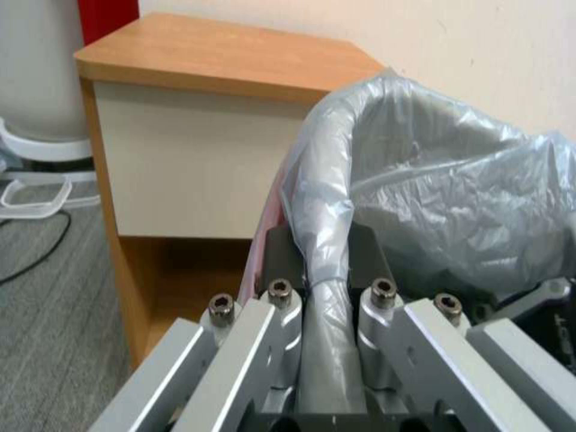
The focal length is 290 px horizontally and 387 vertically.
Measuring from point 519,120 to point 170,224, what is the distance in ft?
3.04

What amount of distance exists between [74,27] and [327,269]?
3.228ft

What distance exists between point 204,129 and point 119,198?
0.403 feet

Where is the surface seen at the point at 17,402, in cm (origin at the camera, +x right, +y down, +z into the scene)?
(-45.3, 23.4, 48.8)

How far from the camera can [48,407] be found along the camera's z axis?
48.9cm

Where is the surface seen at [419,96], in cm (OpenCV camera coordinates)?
(6.0, -4.1, 13.4)

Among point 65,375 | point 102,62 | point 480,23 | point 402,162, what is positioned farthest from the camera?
point 480,23

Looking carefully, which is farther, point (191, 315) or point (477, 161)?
point (191, 315)

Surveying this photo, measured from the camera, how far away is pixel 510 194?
6.12 inches

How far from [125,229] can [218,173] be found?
13.1cm

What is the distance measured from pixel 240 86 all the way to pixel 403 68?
1.787 feet

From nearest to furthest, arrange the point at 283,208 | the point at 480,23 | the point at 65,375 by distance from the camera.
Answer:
the point at 283,208 < the point at 65,375 < the point at 480,23

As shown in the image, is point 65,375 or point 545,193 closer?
point 545,193

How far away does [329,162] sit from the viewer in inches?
4.00

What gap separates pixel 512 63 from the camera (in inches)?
29.09

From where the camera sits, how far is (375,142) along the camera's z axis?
140mm

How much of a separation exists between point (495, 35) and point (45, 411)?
1091 millimetres

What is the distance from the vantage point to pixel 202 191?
13.99 inches

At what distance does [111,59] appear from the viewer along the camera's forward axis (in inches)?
11.19

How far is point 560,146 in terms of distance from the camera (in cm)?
15.1

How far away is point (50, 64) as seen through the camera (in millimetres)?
784

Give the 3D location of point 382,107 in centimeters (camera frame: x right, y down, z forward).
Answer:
(4.2, -3.6, 13.0)

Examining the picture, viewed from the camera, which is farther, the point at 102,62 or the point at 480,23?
the point at 480,23
